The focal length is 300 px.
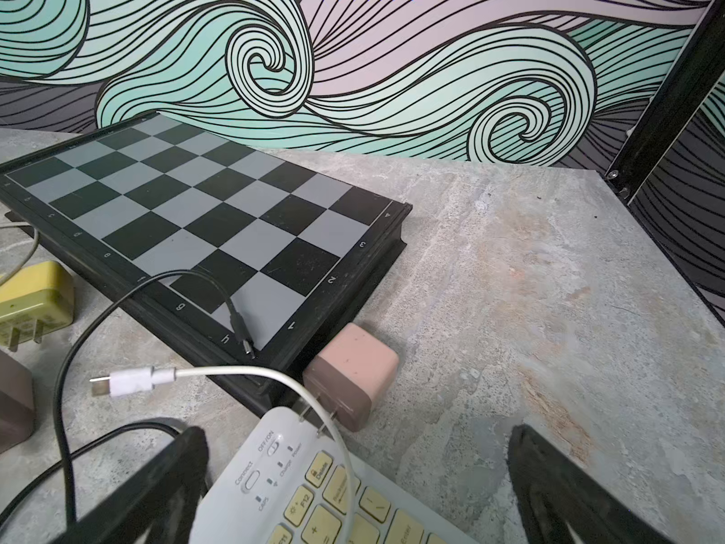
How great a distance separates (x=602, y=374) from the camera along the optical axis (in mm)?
213

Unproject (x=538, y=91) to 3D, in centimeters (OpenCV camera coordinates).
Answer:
(21.7, -20.8, 38.4)

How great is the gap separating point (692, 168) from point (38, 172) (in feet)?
2.08

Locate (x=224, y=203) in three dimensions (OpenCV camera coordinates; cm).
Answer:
(-11.5, -5.3, 24.8)

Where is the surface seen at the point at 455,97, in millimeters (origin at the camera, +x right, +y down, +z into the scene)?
(118, -209, 395)

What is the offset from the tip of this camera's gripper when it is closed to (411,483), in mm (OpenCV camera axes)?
(29, 56, 70)

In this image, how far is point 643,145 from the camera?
37.3 centimetres

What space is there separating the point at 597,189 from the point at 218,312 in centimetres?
42.3

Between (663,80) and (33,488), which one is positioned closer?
(33,488)

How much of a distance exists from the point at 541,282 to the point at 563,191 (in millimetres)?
157

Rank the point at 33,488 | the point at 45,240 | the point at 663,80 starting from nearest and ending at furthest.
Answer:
1. the point at 33,488
2. the point at 45,240
3. the point at 663,80

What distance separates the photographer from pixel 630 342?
0.23 metres

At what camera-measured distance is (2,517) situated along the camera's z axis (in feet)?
0.46

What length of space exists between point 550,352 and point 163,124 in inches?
17.43

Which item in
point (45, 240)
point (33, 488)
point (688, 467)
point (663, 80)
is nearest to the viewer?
point (33, 488)

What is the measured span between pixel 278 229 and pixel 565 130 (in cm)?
40.1

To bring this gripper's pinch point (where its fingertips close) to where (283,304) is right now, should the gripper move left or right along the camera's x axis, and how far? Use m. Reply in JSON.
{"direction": "left", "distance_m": 0.045}

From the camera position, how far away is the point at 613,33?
0.34m

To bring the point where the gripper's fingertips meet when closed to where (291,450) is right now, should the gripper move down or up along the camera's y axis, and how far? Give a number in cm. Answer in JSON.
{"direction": "down", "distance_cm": 4.1}

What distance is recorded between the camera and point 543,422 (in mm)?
190

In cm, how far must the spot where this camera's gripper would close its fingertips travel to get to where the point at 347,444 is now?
9.0

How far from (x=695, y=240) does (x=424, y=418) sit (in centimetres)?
33.6

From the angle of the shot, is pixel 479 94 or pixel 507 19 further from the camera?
pixel 479 94

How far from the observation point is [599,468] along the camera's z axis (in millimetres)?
175

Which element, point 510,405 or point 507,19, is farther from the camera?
point 507,19

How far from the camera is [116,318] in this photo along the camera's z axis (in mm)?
218

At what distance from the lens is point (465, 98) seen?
394 mm
